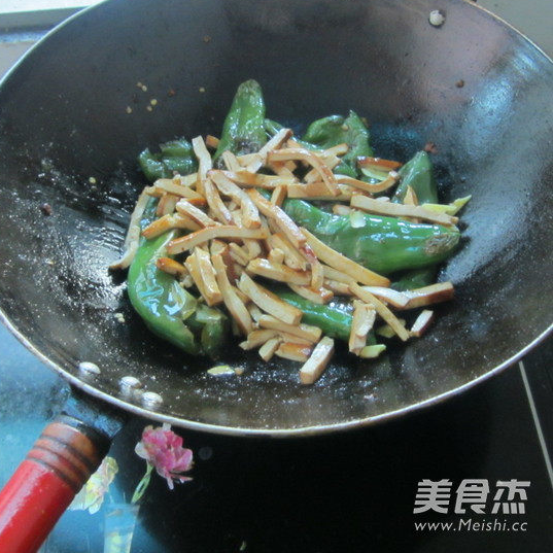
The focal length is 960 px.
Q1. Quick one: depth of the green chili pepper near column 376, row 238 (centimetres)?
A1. The green chili pepper near column 376, row 238 appears at a camera distance of 50.7 centimeters.

